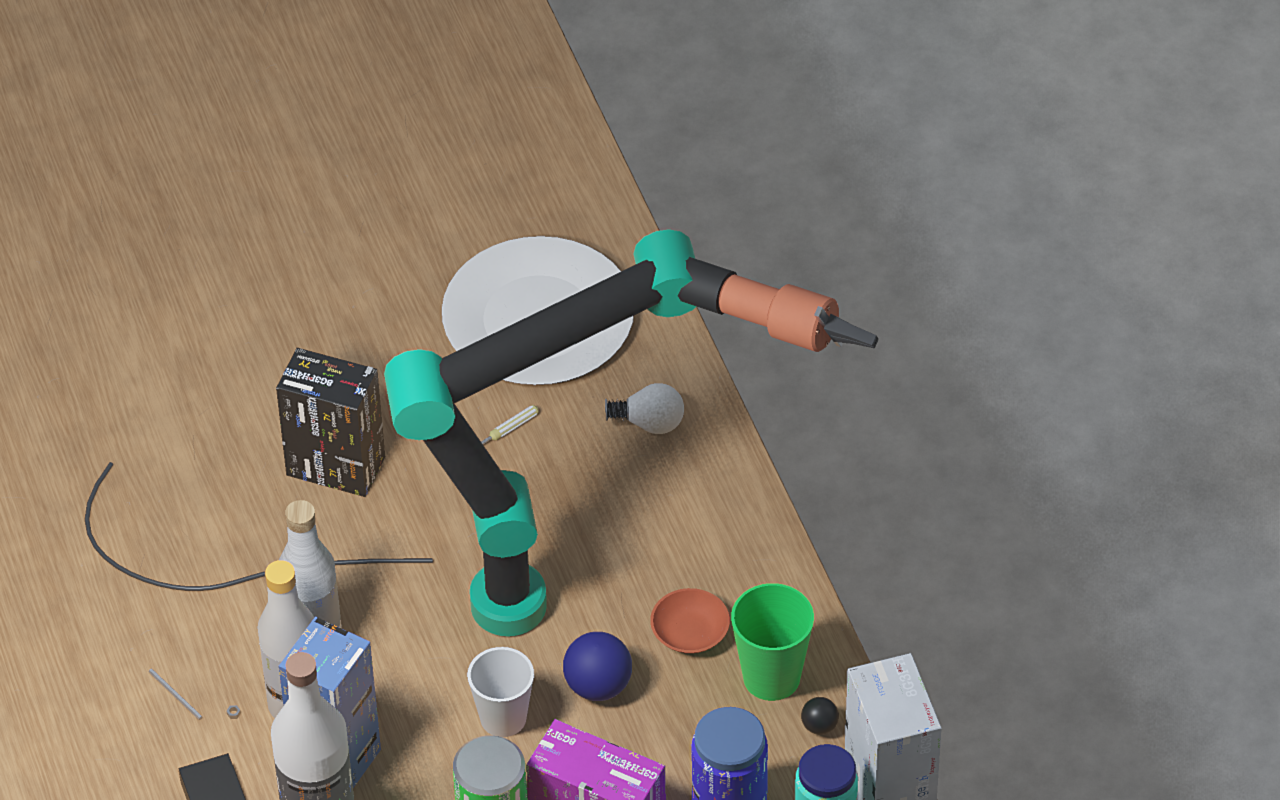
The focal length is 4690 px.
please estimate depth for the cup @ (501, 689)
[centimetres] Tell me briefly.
Roughly 495 cm from the viewpoint.
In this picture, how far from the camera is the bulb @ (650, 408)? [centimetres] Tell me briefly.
Somewhere near 514 cm.
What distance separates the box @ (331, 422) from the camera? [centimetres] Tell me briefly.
505 cm, roughly.
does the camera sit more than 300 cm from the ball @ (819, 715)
Yes.
